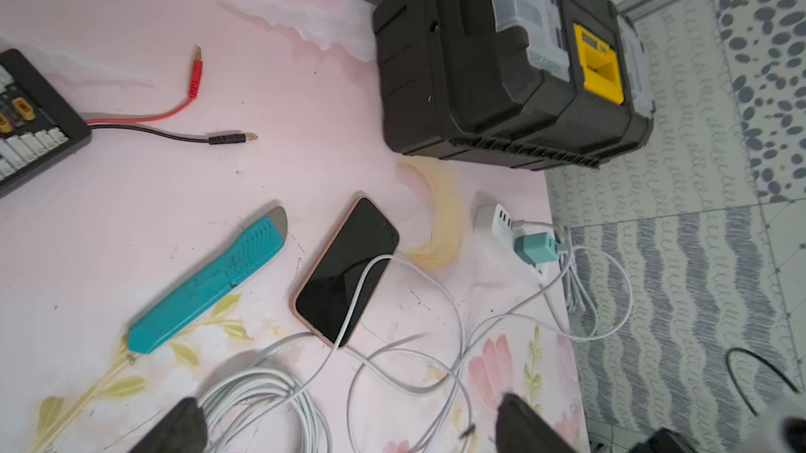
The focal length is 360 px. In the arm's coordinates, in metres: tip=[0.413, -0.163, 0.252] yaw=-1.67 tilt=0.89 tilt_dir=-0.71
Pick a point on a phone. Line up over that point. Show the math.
Phone: pixel (364, 237)
Going straight down, the gripper lands at: (176, 338)
Offset right in the image ≈ 0.182 m
Offset up in the image ≈ 0.091 m
Image right, in the arm's axes = (cos(yaw), sin(yaw)) = (cos(-1.67), sin(-1.67)) = (-0.099, -0.995)
Image up, in the arm's axes = (-sin(yaw), cos(yaw)) = (0.995, -0.099)
Move = offset right × image right + offset up × image up = 0.182 × (-0.099, -0.995) + 0.091 × (0.995, -0.099) = (0.073, -0.190) m
New position = tip + move = (0.413, -0.163) + (0.073, -0.190) = (0.486, -0.353) m
Length of the move = √(0.073² + (-0.190)²) = 0.204 m
Lined up before moving (within 0.02 m)? 0.204 ≥ 0.02, so no
